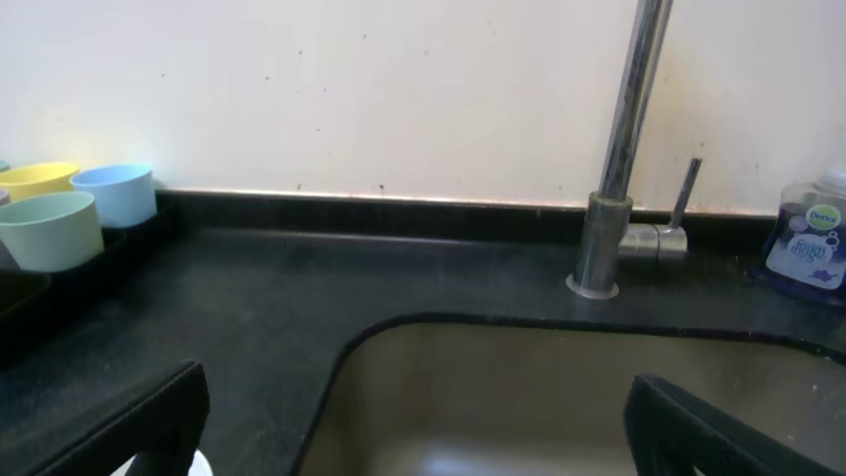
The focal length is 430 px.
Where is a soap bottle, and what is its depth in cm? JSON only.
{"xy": [807, 245], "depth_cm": 40.8}
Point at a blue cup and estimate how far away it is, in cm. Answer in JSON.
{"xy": [118, 192], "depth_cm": 44.4}
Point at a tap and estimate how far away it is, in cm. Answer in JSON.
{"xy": [621, 172], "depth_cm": 37.1}
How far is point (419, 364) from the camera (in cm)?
39.4
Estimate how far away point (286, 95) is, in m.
0.468
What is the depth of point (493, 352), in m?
0.389
